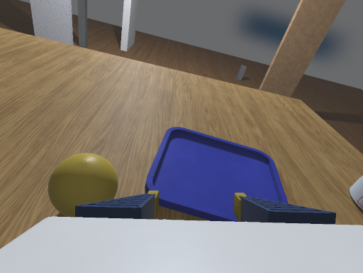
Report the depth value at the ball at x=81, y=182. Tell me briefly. The range from the camera to the ball at x=81, y=182 is 0.149 m.
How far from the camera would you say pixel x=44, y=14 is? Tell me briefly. Pixel x=44, y=14 appears at a camera distance of 2.190 m.
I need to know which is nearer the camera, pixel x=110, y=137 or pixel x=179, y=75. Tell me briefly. Weighing pixel x=110, y=137 against pixel x=179, y=75 for camera distance, the nearer is pixel x=110, y=137.
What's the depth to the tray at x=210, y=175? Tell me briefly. The camera sees the tray at x=210, y=175 at a depth of 0.253 m.
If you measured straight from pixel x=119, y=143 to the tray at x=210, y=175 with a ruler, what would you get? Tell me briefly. The real-world distance between pixel x=119, y=143 and the tray at x=210, y=175 is approximately 0.120 m.
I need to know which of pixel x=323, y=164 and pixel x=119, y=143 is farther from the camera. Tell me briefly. From the camera's viewpoint, the farther of pixel x=323, y=164 and pixel x=119, y=143 is pixel x=323, y=164.
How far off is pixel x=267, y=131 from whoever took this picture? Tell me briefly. Pixel x=267, y=131 sits 0.395 m from the camera.
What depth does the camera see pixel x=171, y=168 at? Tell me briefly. In camera coordinates, pixel x=171, y=168 has a depth of 0.246 m.
